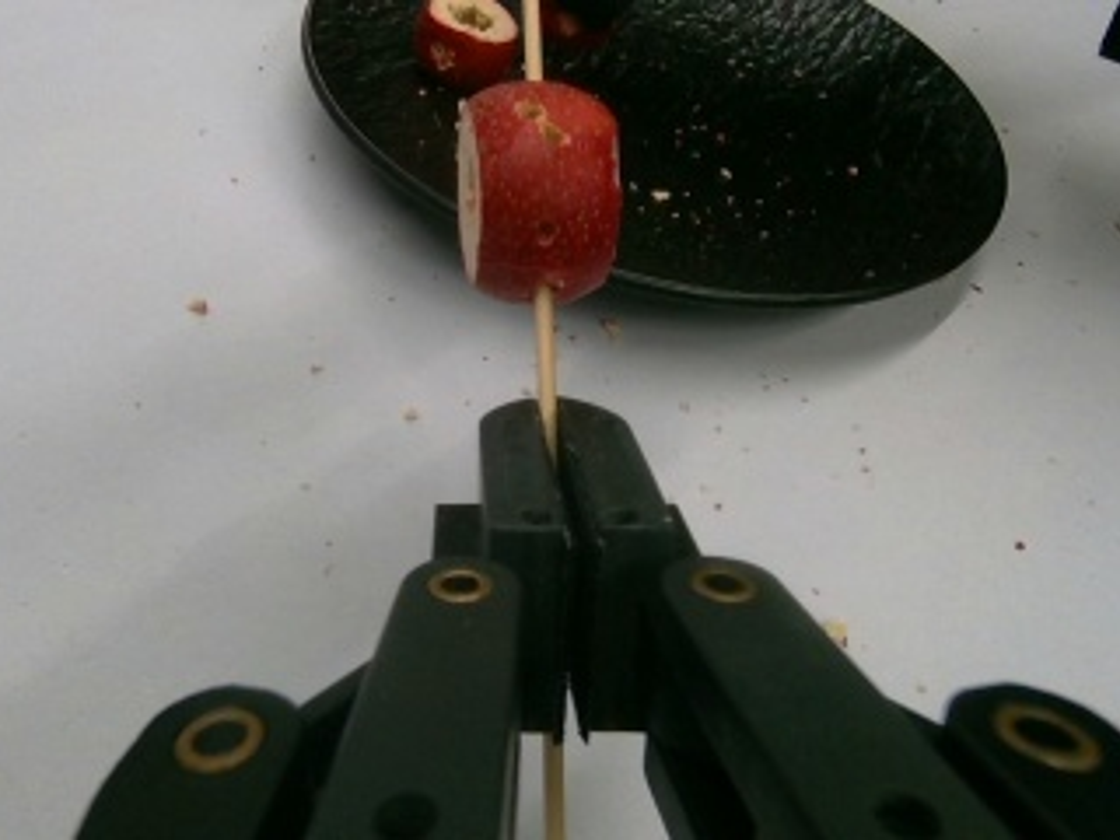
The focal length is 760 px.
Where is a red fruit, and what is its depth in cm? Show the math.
Location: (537, 131)
Endpoints: (540, 82), (540, 285)
Apparent size = 285 − 82 = 203 px
Actual size ≈ 2.5 cm
Distance = focal length × actual size ÷ apparent size = 760 × 2.5 ÷ 203 = 9.4 cm
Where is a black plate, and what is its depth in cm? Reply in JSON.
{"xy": [810, 152], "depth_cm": 23.2}
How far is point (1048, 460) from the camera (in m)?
0.18
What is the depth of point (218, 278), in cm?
18.1
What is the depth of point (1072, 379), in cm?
19.9
